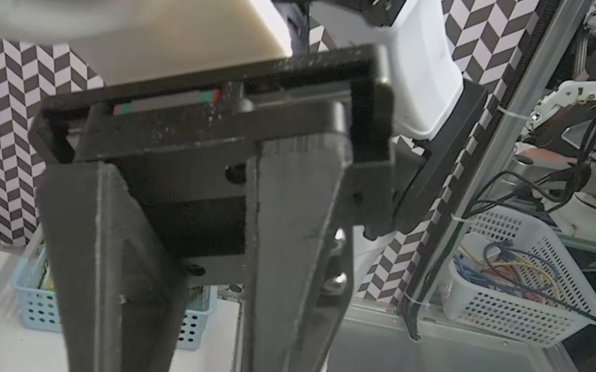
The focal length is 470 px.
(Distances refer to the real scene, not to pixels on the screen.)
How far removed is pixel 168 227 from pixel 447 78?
0.835ft

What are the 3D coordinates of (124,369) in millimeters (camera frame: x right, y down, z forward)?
(-45, 45, 111)

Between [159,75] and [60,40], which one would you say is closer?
[60,40]

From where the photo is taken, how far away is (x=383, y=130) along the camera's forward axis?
133mm

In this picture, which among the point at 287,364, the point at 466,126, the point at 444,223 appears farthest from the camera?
the point at 444,223

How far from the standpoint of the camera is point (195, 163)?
0.403 ft

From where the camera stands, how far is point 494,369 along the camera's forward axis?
845 mm

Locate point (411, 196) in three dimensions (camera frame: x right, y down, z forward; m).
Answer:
(0.090, 0.010, 0.424)

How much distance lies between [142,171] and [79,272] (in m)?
0.031

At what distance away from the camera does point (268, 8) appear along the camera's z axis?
11.7cm

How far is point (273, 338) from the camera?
0.102 m

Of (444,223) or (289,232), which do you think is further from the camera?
(444,223)

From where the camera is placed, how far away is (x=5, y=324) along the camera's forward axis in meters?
0.610

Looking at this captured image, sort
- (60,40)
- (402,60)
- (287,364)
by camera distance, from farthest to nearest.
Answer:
(402,60), (287,364), (60,40)

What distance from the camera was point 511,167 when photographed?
2.336ft

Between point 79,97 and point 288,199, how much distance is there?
0.235ft

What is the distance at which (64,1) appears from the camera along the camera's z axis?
68mm

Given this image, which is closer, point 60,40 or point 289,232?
point 60,40

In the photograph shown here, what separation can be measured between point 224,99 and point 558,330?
912mm

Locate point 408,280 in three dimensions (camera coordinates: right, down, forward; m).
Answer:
(0.178, 0.154, 0.842)

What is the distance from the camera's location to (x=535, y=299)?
2.880 feet

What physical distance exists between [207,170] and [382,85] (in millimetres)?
48

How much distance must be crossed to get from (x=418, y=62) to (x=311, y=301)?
231mm
